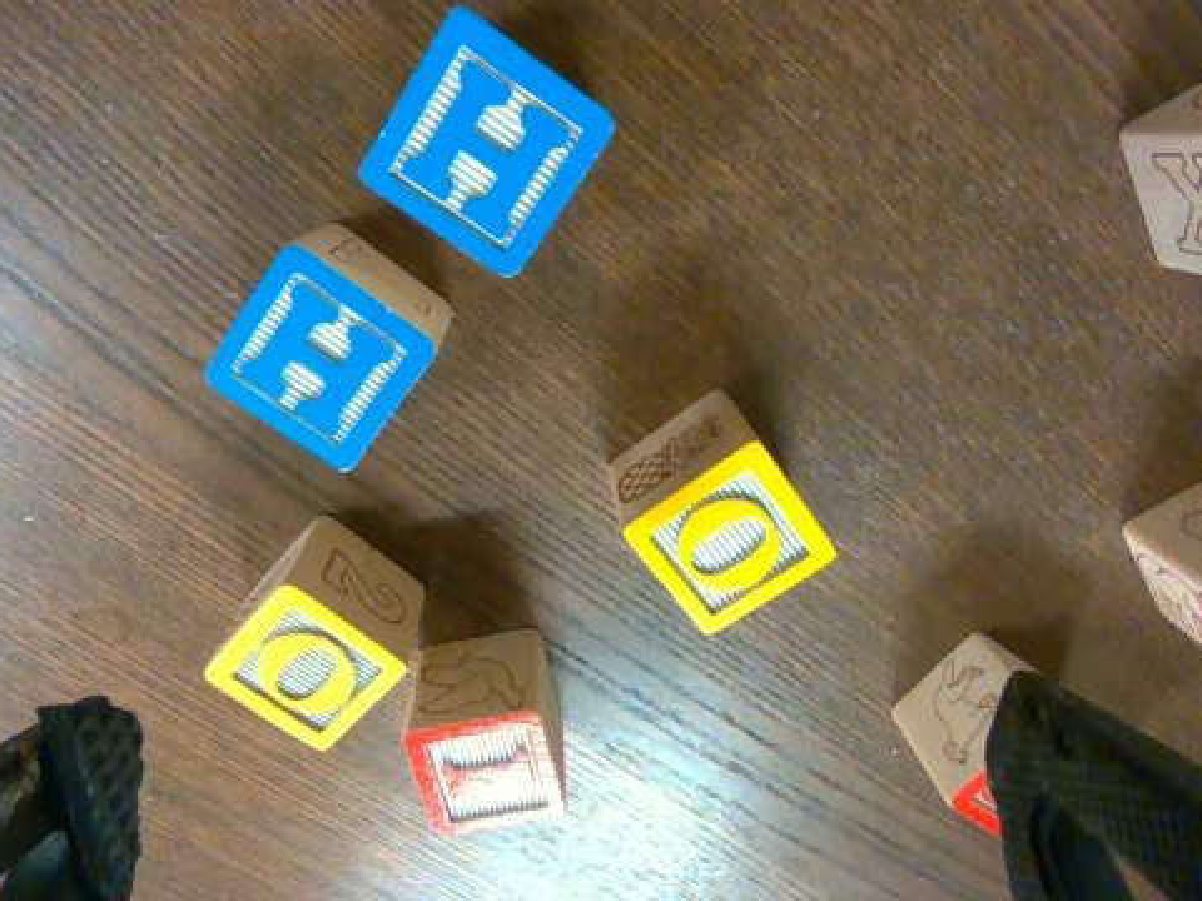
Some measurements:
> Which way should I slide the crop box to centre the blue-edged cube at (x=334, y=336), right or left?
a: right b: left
b
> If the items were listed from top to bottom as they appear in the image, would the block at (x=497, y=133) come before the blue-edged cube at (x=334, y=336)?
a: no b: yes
b
